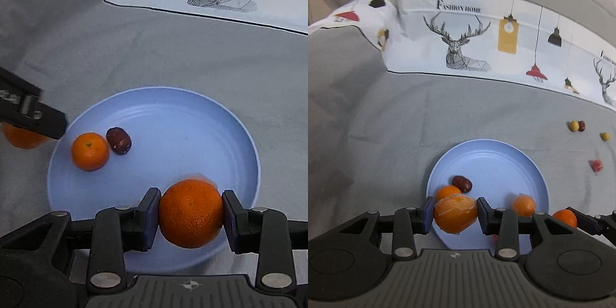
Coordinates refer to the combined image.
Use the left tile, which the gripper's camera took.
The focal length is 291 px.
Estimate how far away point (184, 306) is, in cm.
5.0
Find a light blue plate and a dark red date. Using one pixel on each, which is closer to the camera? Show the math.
Light blue plate: at (178, 119), depth ≈ 31.5 cm
Dark red date: at (118, 141), depth ≈ 28.2 cm
Compare the depths: 28.2 < 31.5
Closer to the camera: dark red date
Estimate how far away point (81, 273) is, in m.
0.196
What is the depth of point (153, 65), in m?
0.387
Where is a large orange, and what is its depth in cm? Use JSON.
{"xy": [190, 213], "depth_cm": 12.1}
